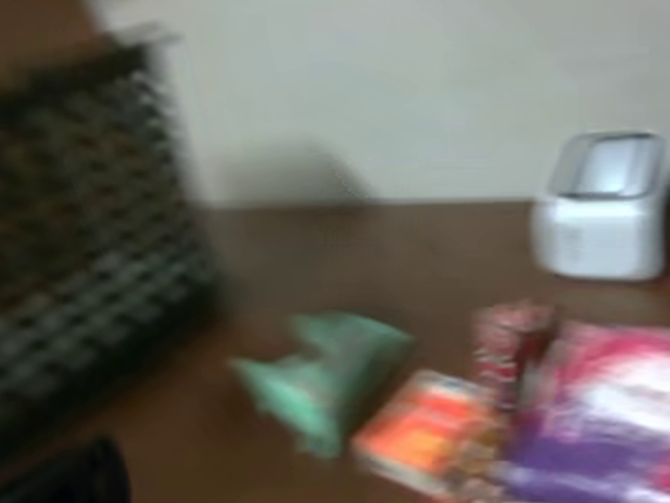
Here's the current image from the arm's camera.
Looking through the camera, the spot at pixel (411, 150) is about 0.721 meters away.
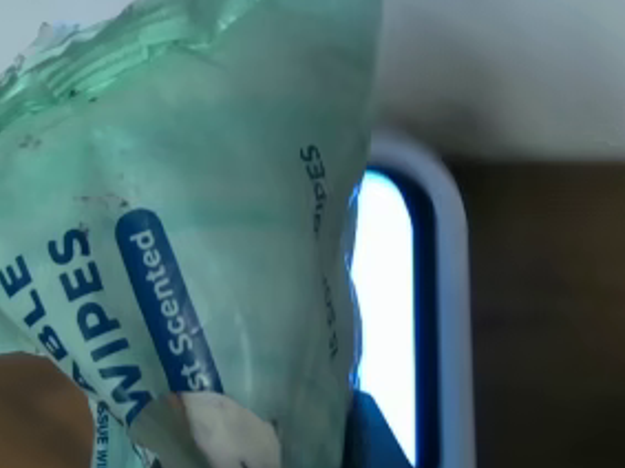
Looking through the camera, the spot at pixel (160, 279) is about 0.073 meters away.
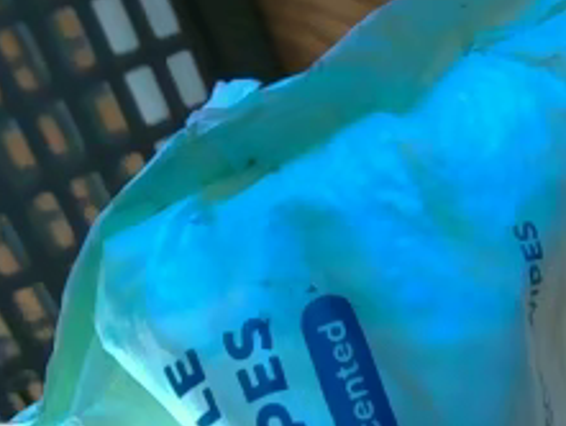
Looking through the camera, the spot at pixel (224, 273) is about 0.087 meters away.
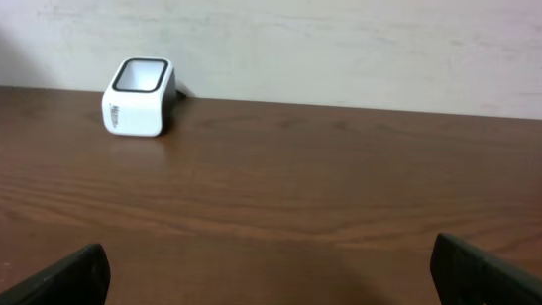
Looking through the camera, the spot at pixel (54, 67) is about 0.570 meters away.
